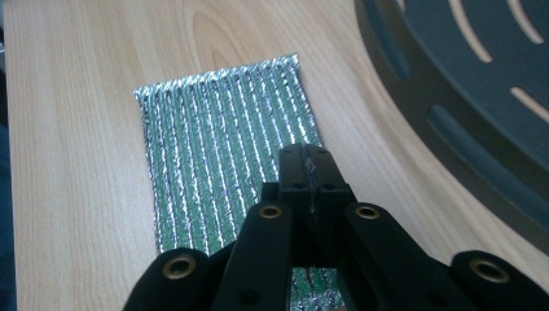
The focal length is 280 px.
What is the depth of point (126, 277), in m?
0.13
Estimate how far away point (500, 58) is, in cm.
17.6
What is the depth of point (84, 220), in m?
0.14
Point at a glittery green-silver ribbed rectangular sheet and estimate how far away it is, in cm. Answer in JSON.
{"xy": [225, 114], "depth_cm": 16.0}
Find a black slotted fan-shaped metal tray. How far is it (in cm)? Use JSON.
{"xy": [459, 51], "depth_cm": 17.9}
